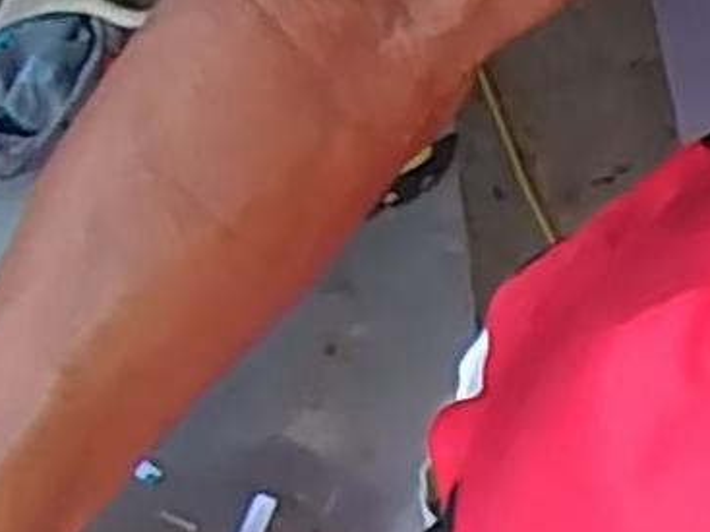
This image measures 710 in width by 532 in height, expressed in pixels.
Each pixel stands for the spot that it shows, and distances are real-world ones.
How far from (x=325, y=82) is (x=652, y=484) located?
0.114 metres

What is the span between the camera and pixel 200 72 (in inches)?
12.16

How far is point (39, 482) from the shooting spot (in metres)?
0.339

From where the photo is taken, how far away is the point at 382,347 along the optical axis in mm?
551

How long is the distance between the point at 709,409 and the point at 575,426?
0.045 m

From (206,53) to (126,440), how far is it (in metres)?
0.104

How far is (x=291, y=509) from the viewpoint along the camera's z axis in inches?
20.25

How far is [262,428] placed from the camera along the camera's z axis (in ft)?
1.725

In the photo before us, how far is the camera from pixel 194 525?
507 mm

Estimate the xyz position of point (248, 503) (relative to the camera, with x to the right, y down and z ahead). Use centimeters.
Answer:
(-4.0, 8.9, 51.3)

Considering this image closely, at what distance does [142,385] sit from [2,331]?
37 millimetres

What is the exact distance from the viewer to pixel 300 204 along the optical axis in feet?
1.075

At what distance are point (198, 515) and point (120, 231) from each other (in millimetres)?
215

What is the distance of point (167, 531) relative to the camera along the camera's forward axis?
0.504 metres

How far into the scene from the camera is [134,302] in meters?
0.325

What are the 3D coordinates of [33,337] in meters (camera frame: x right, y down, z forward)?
(-0.078, 0.017, 0.329)

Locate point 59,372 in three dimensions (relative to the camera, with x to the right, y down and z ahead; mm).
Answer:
(-71, 25, 326)
